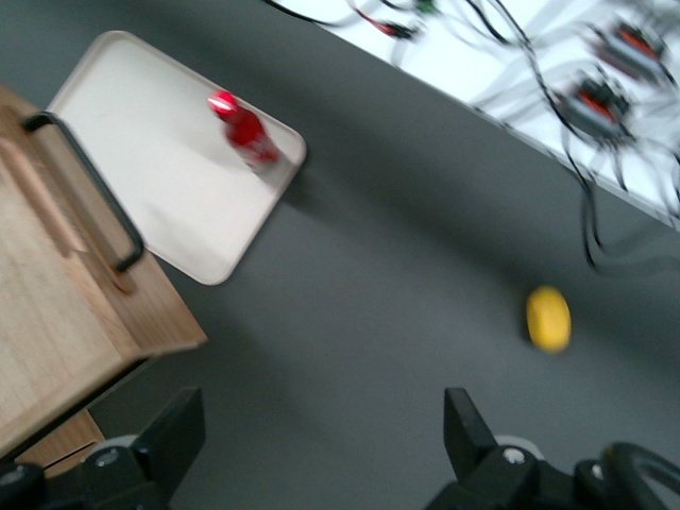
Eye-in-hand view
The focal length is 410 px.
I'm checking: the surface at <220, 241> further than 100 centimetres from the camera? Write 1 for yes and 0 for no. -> 0
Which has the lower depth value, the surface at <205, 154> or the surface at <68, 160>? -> the surface at <68, 160>
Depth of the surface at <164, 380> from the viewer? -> 60.4 centimetres
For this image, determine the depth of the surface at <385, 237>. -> 61.3 centimetres
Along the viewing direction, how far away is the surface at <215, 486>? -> 58.8 centimetres
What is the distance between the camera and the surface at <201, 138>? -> 63.1 centimetres
